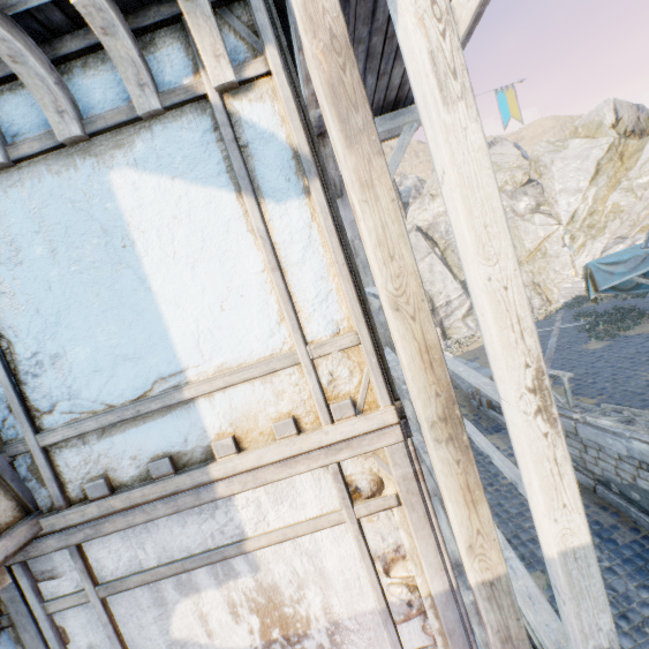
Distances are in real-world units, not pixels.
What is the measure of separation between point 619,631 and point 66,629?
8596mm

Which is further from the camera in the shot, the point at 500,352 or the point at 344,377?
the point at 344,377

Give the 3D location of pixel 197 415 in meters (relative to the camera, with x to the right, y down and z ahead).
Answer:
(-0.88, 0.64, 2.61)

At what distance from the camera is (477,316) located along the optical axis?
8.23 ft

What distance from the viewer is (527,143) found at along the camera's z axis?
76547 mm

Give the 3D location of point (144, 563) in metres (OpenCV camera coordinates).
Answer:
(-1.32, 1.76, 2.72)

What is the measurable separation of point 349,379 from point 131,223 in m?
1.78

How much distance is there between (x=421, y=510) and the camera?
101 inches

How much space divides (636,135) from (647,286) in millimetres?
23761

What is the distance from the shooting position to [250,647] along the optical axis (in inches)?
109

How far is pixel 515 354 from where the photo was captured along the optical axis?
2.31 metres

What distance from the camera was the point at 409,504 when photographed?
257cm

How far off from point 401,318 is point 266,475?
1.44 meters

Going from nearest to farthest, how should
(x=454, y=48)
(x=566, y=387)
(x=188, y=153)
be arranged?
1. (x=454, y=48)
2. (x=188, y=153)
3. (x=566, y=387)

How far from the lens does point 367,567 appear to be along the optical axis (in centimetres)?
263

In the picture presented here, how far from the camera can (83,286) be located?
2.55 m

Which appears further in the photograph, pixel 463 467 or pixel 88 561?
pixel 88 561

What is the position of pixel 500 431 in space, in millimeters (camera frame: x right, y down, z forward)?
(6022, 3667, 12200)

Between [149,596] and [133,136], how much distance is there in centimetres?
324

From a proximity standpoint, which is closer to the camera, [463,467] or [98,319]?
[463,467]

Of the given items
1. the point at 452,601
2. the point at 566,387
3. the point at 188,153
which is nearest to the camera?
the point at 188,153

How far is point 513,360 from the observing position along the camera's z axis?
2.31 m

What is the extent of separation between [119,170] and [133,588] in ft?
9.65
